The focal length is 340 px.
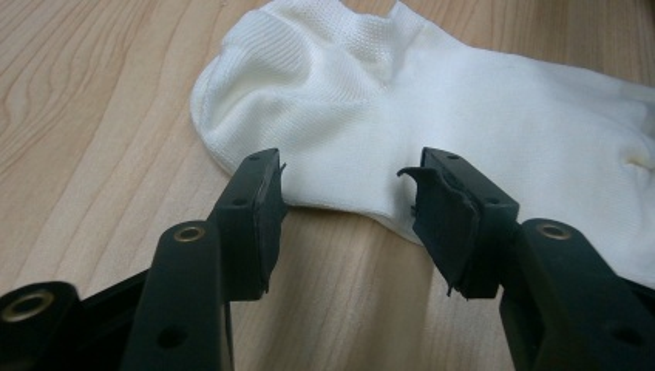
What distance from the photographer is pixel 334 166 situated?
0.105 metres

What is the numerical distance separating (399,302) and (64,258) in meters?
0.101

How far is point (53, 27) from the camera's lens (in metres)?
0.143

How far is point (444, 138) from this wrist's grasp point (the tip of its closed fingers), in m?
0.034

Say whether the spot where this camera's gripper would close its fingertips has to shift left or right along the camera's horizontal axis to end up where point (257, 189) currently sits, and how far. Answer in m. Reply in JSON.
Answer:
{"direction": "left", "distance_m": 0.026}

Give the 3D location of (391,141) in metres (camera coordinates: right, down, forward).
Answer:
(0.021, -0.015, 0.110)

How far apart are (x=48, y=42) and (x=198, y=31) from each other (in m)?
0.061

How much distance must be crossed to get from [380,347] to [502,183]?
0.206 ft

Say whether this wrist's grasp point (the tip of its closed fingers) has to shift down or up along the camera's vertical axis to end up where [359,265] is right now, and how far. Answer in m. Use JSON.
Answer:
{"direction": "down", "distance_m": 0.022}

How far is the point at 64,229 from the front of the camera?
0.340 feet

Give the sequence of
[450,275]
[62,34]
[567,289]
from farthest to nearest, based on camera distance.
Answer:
[62,34], [450,275], [567,289]

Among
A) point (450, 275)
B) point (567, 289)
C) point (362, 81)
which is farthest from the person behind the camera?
point (362, 81)

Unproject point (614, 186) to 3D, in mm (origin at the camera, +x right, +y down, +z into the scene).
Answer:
(87, 0, 101)

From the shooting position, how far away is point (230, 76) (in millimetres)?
109

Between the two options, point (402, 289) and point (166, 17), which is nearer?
point (402, 289)

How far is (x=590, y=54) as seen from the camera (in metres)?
0.147

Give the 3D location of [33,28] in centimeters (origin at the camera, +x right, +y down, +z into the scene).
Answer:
(-12.6, -6.7, 14.2)

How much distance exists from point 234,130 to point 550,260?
0.089 meters

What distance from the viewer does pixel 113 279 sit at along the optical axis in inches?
3.84

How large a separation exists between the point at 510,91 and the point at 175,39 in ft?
0.444

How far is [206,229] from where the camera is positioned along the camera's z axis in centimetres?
6.7

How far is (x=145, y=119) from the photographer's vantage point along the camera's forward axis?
0.123 metres

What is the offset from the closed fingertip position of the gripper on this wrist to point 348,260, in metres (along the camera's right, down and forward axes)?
(-0.004, 0.021, -0.009)

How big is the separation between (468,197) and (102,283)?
0.336 ft

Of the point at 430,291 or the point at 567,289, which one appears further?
the point at 430,291

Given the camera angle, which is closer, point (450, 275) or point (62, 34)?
point (450, 275)

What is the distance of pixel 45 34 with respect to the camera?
141 mm
